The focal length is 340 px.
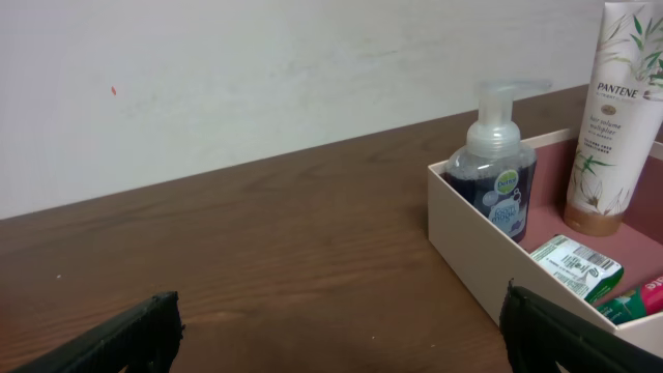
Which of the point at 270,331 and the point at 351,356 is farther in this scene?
the point at 270,331

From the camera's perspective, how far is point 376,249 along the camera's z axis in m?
0.366

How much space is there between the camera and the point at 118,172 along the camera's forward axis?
0.571 meters

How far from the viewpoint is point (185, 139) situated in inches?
22.40

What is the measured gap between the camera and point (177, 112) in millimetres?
545

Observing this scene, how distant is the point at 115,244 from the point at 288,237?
0.813 ft

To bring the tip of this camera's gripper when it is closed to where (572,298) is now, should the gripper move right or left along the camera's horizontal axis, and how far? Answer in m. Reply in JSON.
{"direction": "right", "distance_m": 0.128}

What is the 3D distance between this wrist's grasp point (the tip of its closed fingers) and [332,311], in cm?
22.3

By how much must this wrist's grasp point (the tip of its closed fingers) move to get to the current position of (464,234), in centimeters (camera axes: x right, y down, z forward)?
(11.0, 0.6, 18.4)

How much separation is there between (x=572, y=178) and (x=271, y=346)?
324 mm

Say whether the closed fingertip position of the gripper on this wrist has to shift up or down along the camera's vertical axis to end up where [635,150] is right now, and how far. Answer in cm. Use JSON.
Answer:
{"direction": "up", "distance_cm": 6.4}

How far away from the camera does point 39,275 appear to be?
41.8cm

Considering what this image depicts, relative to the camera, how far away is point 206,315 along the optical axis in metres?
0.321

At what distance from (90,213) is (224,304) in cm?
36.1

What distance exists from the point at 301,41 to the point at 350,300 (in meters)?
0.409

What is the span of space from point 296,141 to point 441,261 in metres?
0.367

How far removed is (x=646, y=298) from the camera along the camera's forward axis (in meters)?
0.245

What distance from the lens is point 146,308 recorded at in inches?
3.29

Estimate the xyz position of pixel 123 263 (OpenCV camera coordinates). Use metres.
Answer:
(-0.260, 0.095, 0.412)

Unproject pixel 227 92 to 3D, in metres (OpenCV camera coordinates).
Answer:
(-0.174, -0.154, 0.547)

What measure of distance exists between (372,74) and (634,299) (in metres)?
0.466

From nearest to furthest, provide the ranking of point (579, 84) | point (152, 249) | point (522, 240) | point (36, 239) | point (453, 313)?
point (453, 313), point (522, 240), point (152, 249), point (36, 239), point (579, 84)

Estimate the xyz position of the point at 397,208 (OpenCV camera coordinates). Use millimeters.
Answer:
(79, 27, 423)

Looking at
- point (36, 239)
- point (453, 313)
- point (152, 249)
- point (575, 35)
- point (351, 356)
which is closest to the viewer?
point (351, 356)

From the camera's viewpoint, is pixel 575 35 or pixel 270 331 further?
pixel 575 35

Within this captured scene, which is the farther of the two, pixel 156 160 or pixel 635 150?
pixel 156 160

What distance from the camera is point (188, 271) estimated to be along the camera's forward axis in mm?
382
